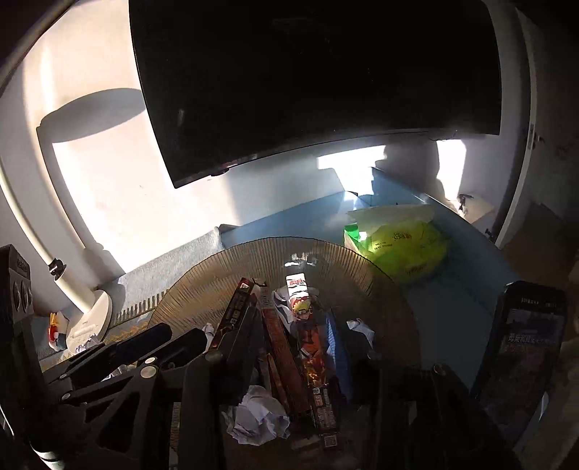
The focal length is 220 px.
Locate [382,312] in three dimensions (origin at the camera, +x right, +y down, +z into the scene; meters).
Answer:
(0.092, 0.056, 0.208)

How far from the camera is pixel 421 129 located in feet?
1.059

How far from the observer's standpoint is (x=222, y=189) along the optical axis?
38.5 cm

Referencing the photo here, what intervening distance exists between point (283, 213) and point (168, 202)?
23.1 centimetres

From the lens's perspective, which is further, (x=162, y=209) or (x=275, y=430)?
(x=162, y=209)

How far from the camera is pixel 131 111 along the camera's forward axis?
0.226 meters

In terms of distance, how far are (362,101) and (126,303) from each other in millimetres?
530

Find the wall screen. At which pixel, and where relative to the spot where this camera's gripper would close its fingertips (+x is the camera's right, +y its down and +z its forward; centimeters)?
(318, 83), offset (3.5, -26.2, 9.5)

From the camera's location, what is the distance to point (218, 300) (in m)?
0.275

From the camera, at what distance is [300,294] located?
218 millimetres

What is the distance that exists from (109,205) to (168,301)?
24.8 centimetres

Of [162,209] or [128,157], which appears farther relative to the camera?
[162,209]

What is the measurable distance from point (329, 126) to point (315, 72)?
0.082 m

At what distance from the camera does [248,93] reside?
20.7 cm

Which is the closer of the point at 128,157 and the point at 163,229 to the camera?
the point at 128,157

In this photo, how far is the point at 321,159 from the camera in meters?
0.422

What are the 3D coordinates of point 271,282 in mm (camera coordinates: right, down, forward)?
(-25, 32, 278)

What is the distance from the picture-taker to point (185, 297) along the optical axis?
247mm
